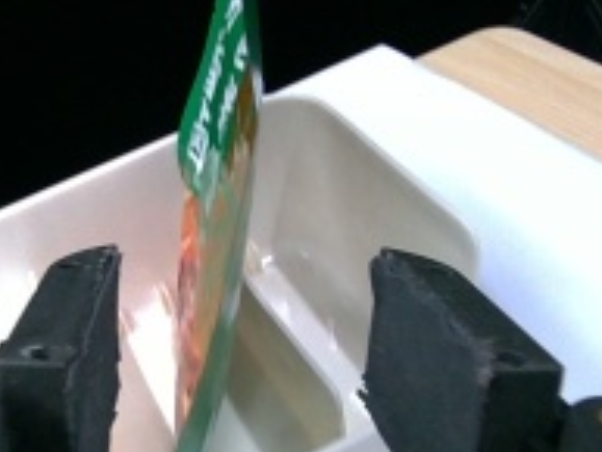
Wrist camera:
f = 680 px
When you look at this photo, can you tell me which of the two, the spot at (x=541, y=254) or the spot at (x=335, y=416), is positioned farther away from the camera that took it?
A. the spot at (x=541, y=254)
B. the spot at (x=335, y=416)
Answer: A
Report the depth value at the spot at (x=475, y=10).
A. 131.1 centimetres
B. 199.6 centimetres
Answer: A
Give me the range from the camera to the spot at (x=148, y=244).
A. 31.4 centimetres
B. 12.7 centimetres
C. 20.0 centimetres
Answer: A
How far into the scene is the spot at (x=369, y=10), counting from the camera?
A. 582.9 centimetres
B. 1280.6 centimetres
C. 265.4 centimetres
D. 120.8 centimetres
Answer: D
Quick one: depth of the spot at (x=341, y=316)?
A. 32.8 centimetres
B. 53.8 centimetres
Answer: A
